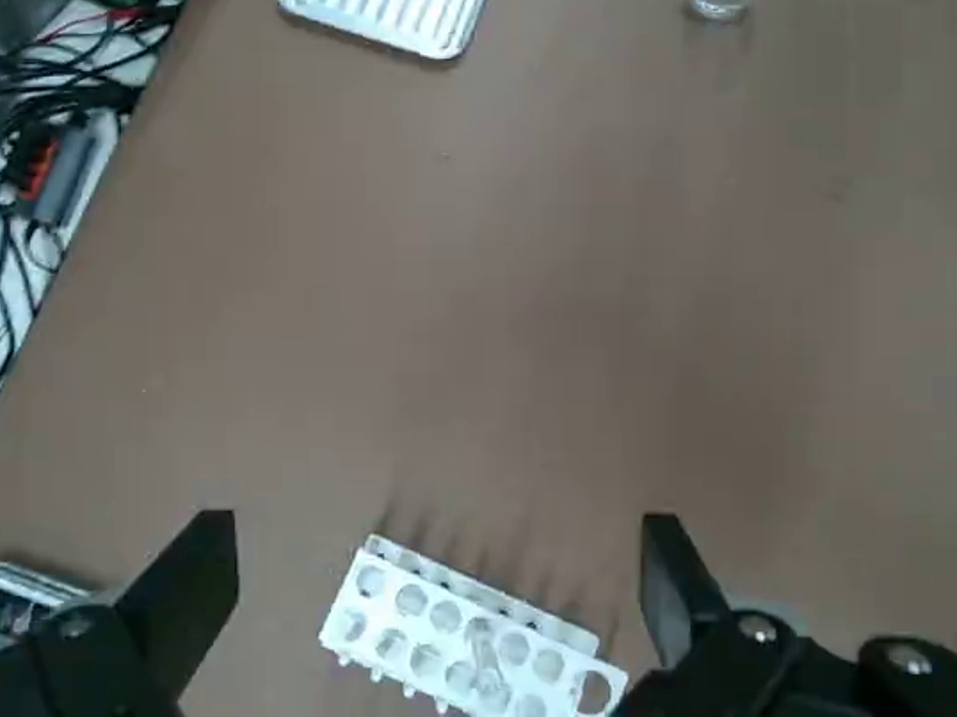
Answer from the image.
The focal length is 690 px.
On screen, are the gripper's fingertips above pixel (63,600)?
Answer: yes
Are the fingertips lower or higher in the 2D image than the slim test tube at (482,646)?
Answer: higher
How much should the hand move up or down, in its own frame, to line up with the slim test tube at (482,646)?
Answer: down 0.247 metres
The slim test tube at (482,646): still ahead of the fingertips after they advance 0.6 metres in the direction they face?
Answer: no
